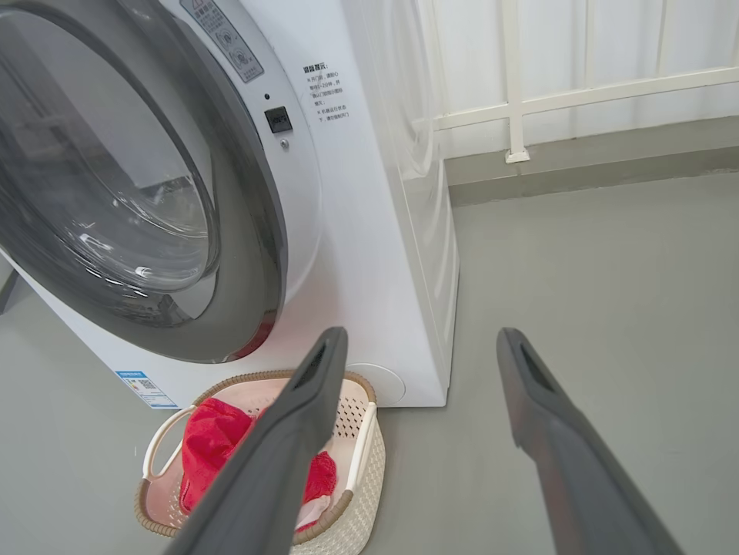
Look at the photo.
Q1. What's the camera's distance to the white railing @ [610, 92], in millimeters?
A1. 1041 millimeters from the camera.

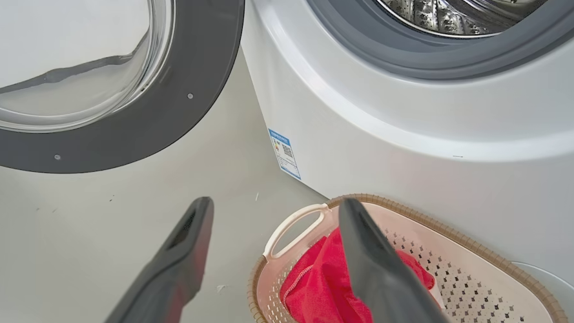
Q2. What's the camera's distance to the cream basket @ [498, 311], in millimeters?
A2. 373 millimeters from the camera.

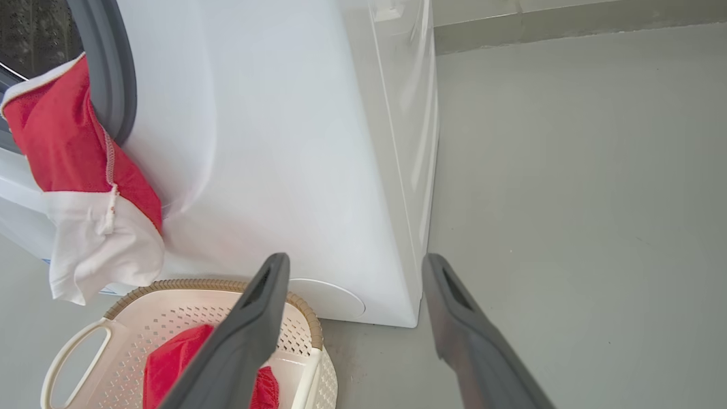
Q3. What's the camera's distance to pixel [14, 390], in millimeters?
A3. 515 millimeters from the camera.

